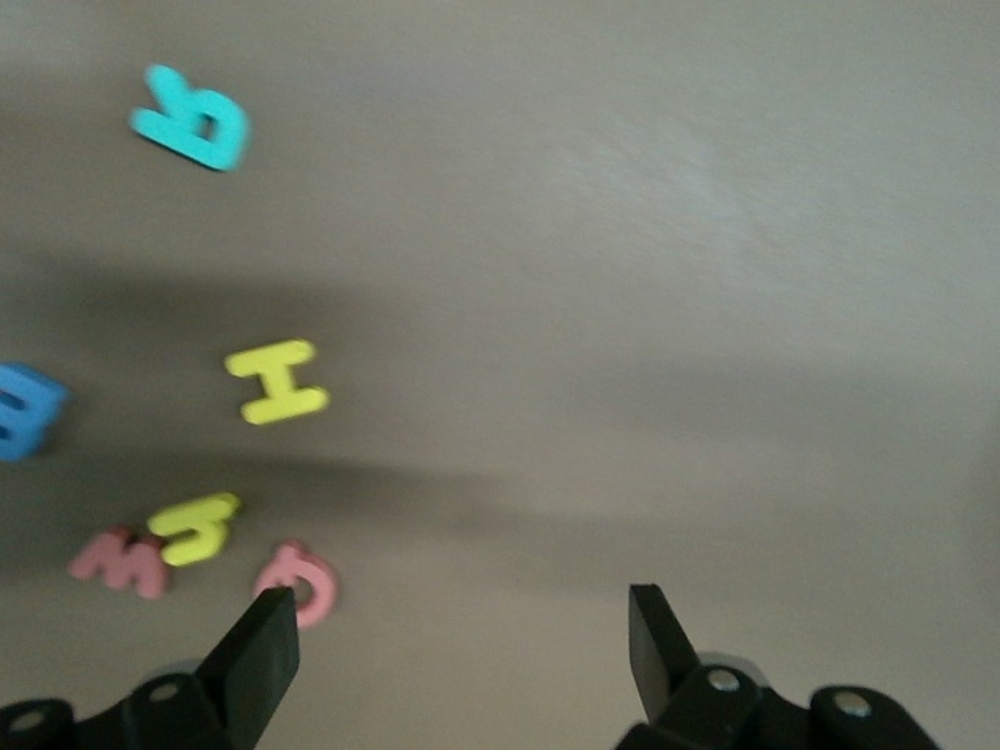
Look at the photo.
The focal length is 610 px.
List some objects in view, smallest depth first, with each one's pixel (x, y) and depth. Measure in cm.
1. blue letter: [205, 127], 22.3 cm
2. blue letter: [30, 400], 23.1 cm
3. yellow letter: [272, 364], 23.8 cm
4. pink letter: [122, 560], 24.7 cm
5. yellow letter: [205, 519], 24.8 cm
6. pink letter: [291, 563], 25.6 cm

